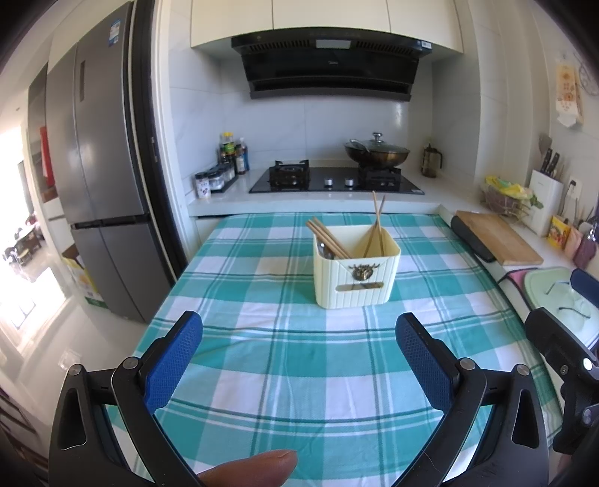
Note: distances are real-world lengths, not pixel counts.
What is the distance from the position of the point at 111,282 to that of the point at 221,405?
1334mm

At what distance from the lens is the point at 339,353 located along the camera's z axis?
36.7 centimetres

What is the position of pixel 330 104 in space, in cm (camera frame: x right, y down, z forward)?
(18.4, -80.3, 110.7)

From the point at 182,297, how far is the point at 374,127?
4.160 feet

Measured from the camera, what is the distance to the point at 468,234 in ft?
1.92

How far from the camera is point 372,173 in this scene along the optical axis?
0.98 meters

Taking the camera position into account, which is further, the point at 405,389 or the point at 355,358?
the point at 355,358

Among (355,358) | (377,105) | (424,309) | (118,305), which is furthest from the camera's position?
(118,305)

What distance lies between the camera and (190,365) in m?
0.34

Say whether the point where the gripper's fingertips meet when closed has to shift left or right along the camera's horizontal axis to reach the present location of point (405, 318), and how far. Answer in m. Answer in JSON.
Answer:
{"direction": "right", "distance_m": 0.052}

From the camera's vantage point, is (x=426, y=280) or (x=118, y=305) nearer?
(x=426, y=280)

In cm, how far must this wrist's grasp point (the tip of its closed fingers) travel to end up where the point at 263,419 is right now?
26.0

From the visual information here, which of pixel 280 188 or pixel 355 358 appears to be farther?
pixel 280 188

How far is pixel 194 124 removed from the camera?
854mm

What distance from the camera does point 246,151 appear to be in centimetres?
125.0

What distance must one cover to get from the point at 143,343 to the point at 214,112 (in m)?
1.14

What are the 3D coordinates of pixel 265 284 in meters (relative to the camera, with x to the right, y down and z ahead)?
(-0.074, 0.085, 0.532)

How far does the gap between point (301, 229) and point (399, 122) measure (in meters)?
0.96

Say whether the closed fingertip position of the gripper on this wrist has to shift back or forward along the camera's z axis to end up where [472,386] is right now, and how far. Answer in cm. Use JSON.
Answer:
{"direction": "back", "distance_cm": 8.0}

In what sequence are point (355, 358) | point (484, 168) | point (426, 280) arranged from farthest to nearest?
point (484, 168) > point (426, 280) > point (355, 358)

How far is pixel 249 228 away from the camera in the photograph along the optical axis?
0.78 m

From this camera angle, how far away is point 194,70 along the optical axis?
0.75 m

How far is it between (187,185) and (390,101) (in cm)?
116.5

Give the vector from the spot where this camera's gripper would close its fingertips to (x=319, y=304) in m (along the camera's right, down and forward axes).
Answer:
(0.046, 0.080, 0.331)

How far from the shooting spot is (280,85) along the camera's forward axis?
3.243 ft

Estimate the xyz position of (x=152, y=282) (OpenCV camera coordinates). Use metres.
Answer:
(-0.756, 0.181, 1.032)

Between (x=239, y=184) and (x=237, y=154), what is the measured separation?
23.9 centimetres
